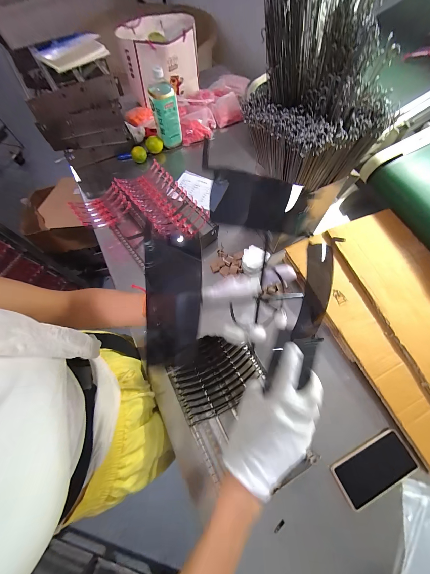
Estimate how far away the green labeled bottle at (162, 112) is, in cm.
74.8
